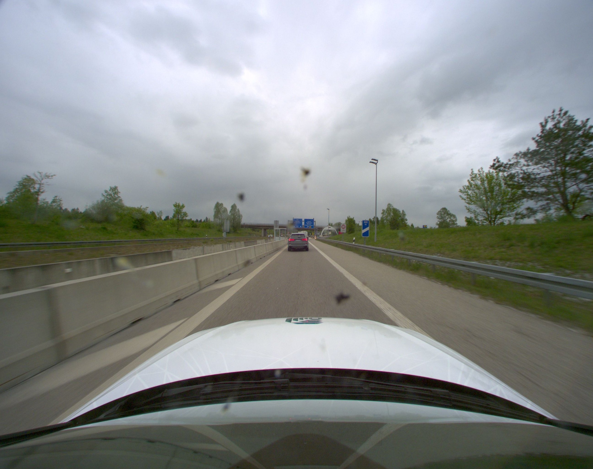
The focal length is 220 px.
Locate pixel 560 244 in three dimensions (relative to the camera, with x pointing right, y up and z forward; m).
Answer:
(10.95, -0.45, 9.34)

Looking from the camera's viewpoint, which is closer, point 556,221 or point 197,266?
point 197,266

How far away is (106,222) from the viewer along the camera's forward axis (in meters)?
38.6

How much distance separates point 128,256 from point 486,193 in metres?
30.0

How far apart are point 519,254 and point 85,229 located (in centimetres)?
4211

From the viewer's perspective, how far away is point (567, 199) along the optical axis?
15.9 m

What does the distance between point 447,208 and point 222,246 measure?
81.7 m

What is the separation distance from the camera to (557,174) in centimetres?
1358

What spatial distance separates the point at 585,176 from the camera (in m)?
13.1

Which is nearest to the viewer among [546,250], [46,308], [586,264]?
[46,308]

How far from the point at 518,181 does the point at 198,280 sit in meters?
22.6

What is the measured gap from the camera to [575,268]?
732cm

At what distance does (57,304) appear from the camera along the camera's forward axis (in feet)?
9.17

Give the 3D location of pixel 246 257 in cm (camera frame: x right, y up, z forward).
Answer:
(-278, -122, 1131)

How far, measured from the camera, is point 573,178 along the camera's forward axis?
45.3 ft

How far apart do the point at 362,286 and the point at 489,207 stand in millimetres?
23442

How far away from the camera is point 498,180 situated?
2276cm

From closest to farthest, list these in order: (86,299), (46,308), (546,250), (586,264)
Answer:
(46,308), (86,299), (586,264), (546,250)

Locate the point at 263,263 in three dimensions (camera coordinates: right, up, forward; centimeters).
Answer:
(-196, -162, 1181)

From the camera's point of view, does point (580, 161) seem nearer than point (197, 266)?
No

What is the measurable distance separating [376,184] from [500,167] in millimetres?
12621

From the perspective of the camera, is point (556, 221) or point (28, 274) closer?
point (28, 274)

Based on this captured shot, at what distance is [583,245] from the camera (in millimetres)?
8630
